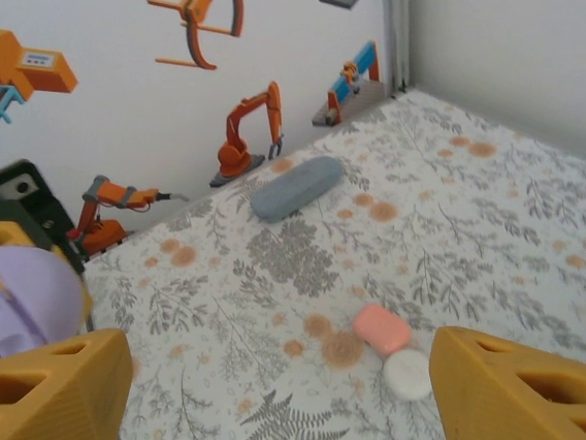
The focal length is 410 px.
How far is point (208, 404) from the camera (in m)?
0.443
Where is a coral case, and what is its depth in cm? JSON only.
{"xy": [381, 327], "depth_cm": 44.2}
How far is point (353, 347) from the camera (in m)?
0.454
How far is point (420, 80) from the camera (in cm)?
88.9
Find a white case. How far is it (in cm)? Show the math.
Position in the image: (405, 373)
Edge pixels: (403, 349), (409, 399)
Size in the image = sqrt((409 - 403)^2 + (399 - 349)^2) = 50 px
Real size: about 4.8 cm
Distance from the camera = focal length * real size / size in the image = 410 * 4.8 / 50 = 39.4 cm
